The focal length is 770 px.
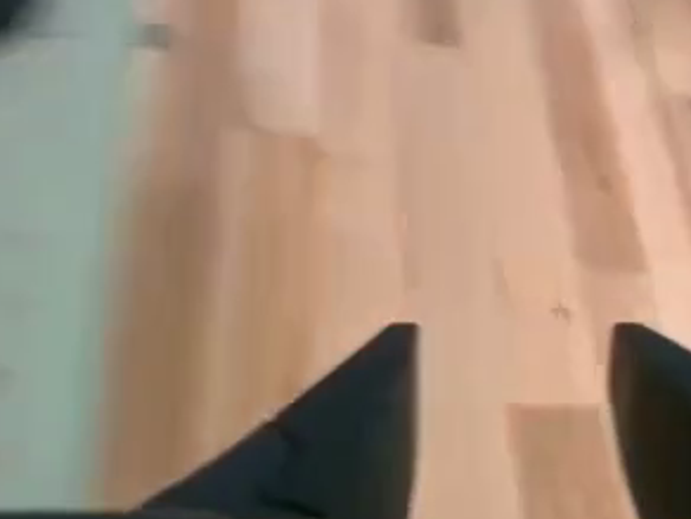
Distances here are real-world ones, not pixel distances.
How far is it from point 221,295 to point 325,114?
4.81 inches

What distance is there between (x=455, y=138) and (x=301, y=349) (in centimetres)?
15.5

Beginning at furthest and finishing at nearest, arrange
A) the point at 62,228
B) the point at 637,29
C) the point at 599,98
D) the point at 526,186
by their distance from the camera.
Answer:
the point at 637,29 > the point at 599,98 > the point at 526,186 > the point at 62,228

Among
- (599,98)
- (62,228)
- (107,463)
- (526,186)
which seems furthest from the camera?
(599,98)

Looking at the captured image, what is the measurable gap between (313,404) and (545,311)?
0.315 meters

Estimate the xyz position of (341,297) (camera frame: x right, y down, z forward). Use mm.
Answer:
(0, 17, 366)

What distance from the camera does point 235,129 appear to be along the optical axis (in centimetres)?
40.7

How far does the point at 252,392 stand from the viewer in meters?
0.337

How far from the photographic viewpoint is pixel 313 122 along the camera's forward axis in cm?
41.8

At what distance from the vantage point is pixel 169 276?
0.360m

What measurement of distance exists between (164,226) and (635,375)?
30.7 cm

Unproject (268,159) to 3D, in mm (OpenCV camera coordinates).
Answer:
(-38, -51, 401)

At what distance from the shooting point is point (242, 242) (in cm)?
37.4

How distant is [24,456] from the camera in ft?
1.026

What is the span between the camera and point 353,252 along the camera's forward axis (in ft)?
1.243

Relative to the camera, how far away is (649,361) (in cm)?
8.9

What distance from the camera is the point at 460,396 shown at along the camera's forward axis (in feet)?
1.142

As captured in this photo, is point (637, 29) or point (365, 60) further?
point (637, 29)

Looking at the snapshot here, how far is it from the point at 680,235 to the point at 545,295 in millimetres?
99

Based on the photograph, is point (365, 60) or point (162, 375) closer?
point (162, 375)

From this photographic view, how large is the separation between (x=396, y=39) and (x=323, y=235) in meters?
0.151

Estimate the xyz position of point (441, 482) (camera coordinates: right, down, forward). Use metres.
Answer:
(0.042, 0.094, 0.327)

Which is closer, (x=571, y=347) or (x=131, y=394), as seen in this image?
(x=131, y=394)
